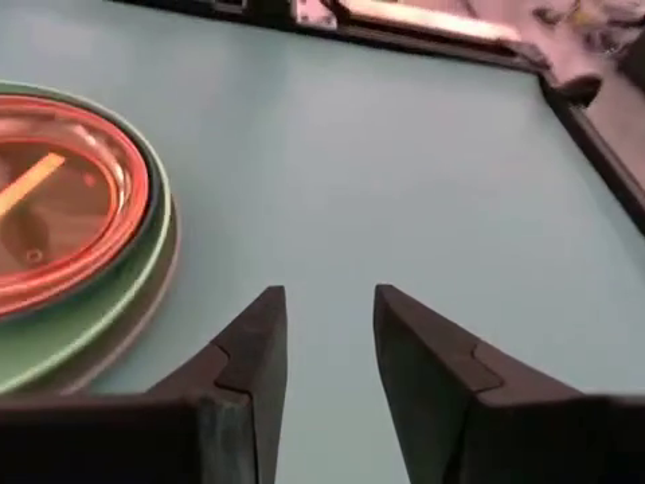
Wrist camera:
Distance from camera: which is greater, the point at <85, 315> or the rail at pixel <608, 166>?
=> rail at pixel <608, 166>
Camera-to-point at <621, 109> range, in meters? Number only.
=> 2.834
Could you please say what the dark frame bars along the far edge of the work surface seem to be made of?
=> They seem to be made of metal.
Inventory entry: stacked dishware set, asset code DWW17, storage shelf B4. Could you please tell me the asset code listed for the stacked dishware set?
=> The asset code listed is DWW17.
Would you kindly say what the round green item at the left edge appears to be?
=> A plate or shallow dish.
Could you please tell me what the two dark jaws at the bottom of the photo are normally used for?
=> They are normally used for gripping and picking up objects.
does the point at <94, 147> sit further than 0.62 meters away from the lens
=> no
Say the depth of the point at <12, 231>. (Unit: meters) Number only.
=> 0.236
